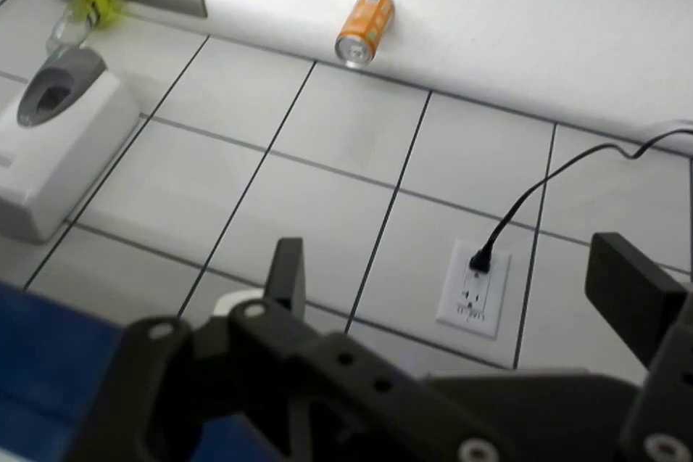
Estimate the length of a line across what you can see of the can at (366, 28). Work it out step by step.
True span ≈ 5.3 cm
Edge pixels: (347, 19), (382, 37)
Apparent span = √((382 - 347)² + (37 - 19)²) = 39 px
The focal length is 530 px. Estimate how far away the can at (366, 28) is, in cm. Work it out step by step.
Depth = focal length × true span / apparent span = 530 × 5.3 / 39 = 72.0 cm
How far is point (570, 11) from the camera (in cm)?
66.3
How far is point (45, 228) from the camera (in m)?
0.658
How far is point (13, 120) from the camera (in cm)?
67.9
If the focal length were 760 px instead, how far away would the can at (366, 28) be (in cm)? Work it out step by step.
Depth = focal length × true span / apparent span = 760 × 5.3 / 39 = 103.3 cm
